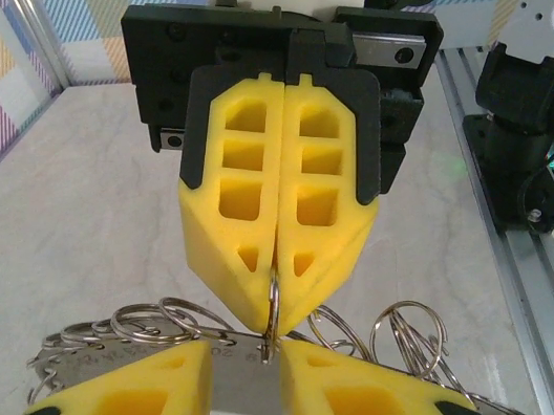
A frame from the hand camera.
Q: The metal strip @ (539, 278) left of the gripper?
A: no
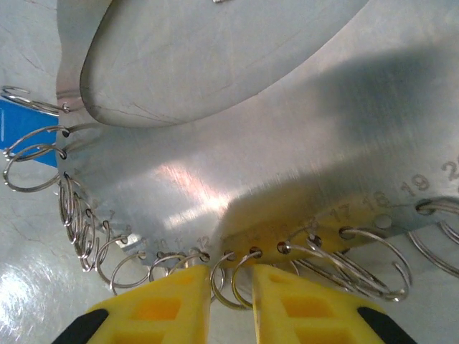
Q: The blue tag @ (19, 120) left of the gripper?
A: yes
